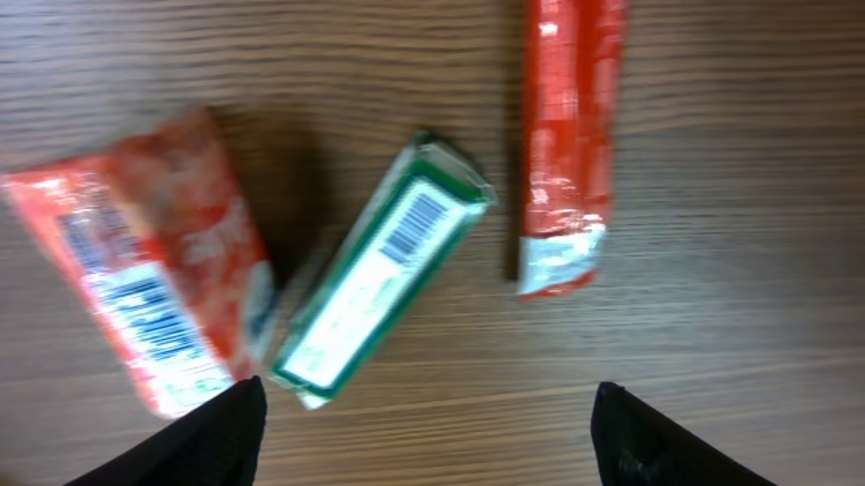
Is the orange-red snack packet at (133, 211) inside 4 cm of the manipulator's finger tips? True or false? False
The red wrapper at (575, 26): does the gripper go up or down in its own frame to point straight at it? Up
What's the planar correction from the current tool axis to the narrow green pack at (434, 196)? Right 0.2 cm; up 3.3 cm
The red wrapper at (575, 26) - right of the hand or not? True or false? True
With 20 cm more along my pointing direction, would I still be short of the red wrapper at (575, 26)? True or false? False
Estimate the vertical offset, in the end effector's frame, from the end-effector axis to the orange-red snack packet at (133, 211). Up 3.8 cm
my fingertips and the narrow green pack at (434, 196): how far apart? approx 5.4 cm
